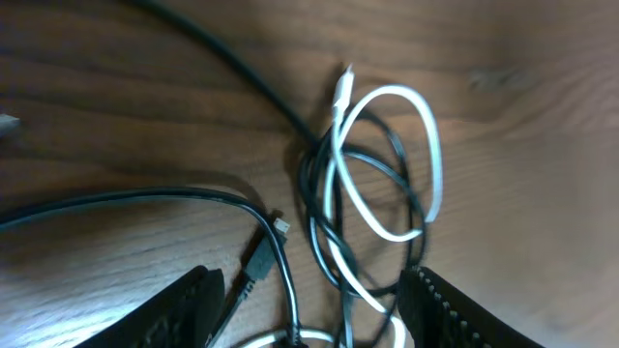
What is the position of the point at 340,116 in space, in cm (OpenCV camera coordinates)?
(1.4, -2.8, 15.1)

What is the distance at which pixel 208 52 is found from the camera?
12.3 cm

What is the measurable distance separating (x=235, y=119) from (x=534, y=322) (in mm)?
345

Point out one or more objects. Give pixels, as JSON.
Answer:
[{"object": "white cable", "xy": [437, 169]}]

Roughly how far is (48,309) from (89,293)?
0.01m

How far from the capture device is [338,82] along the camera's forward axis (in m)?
0.16

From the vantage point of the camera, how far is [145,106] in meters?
0.11

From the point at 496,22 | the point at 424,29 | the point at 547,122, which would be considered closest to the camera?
the point at 424,29

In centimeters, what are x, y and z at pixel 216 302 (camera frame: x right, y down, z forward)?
(-3.1, 4.1, 10.2)

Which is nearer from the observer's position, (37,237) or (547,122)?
(37,237)

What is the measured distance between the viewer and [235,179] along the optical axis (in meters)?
0.13

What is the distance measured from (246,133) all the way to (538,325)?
0.35 m

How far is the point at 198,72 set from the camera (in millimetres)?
122

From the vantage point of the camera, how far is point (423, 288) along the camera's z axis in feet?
0.28

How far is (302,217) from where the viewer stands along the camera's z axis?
0.15 meters

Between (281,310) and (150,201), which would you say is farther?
(281,310)

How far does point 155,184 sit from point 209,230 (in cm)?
2.8

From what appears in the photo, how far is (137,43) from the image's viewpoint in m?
0.11
